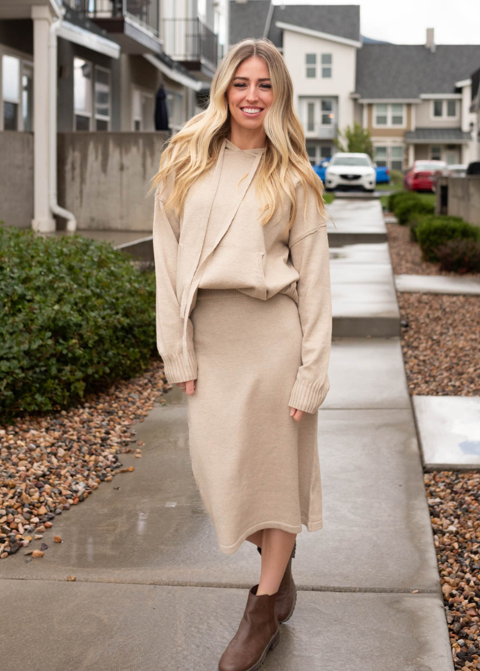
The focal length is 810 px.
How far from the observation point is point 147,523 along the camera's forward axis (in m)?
3.66

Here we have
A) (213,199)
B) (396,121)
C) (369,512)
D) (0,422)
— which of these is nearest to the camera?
(213,199)

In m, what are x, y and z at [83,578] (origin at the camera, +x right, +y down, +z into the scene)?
(-0.61, 0.95, 3.15)

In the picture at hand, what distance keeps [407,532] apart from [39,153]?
9.44 metres

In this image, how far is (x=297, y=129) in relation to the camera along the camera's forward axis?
2629mm

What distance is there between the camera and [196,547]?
11.2 ft

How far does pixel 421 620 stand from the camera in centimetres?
284

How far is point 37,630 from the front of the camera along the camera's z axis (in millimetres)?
2778

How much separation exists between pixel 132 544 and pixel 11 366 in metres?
1.65

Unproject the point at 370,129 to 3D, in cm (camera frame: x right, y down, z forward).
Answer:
(805, -1270, 4965)

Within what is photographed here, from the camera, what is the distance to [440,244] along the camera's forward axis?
1160cm

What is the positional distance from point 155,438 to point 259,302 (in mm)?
2429

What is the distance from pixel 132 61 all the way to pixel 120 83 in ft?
3.32

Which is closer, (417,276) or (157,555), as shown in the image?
(157,555)

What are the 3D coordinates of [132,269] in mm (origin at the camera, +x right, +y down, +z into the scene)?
(-889, -551, 6689)

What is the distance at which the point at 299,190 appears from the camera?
258 cm

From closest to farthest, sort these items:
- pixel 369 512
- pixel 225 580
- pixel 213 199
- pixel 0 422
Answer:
1. pixel 213 199
2. pixel 225 580
3. pixel 369 512
4. pixel 0 422

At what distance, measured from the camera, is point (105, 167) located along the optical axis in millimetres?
12082

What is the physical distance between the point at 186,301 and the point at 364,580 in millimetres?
1384

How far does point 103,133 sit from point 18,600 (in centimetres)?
998

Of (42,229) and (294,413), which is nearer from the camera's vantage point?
(294,413)

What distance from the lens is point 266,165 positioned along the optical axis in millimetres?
2588

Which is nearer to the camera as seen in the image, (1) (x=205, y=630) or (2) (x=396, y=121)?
(1) (x=205, y=630)
